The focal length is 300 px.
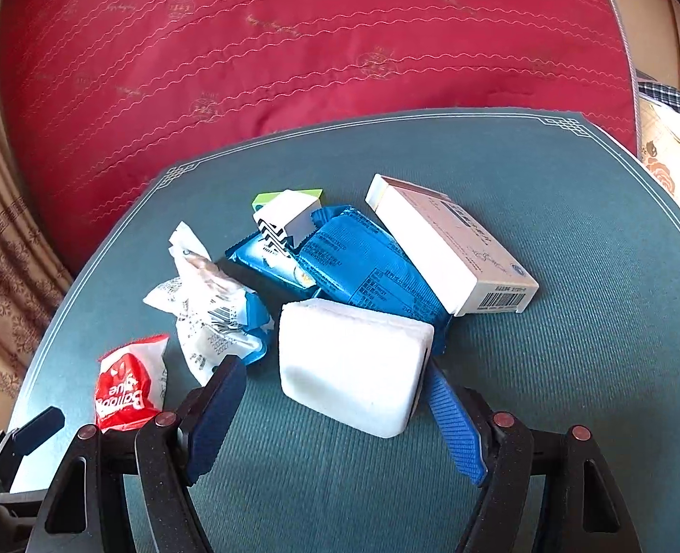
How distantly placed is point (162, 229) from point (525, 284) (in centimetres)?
36.5

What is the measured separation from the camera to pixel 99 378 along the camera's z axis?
0.142 metres

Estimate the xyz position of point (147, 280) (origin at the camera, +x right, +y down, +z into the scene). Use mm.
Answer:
(-189, 3, 249)

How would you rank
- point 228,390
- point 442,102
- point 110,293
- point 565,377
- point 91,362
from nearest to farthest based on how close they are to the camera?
point 228,390, point 565,377, point 91,362, point 110,293, point 442,102

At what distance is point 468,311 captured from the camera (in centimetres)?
12.0

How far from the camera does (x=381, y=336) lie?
0.331 ft

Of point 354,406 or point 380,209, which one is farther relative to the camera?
point 380,209

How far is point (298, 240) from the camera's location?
6.51 inches

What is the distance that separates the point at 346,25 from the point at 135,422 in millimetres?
568

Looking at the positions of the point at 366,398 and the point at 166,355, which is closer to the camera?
the point at 366,398

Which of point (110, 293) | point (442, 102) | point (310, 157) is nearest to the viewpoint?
point (110, 293)

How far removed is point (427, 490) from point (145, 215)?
0.458 metres

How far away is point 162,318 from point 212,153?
0.374 meters

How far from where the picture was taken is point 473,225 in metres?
0.165

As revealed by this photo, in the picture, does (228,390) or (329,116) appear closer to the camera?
(228,390)

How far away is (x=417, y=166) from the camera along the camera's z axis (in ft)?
0.894

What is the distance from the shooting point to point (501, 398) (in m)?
0.119

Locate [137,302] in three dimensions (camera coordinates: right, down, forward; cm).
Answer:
(-18.9, 2.4, 23.0)

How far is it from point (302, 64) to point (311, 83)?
0.041 metres

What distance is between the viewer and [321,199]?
219mm

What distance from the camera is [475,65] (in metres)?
0.368

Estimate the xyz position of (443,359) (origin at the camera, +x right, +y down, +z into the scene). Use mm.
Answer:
(53, 42, 141)

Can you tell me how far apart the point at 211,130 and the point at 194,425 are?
0.550 m
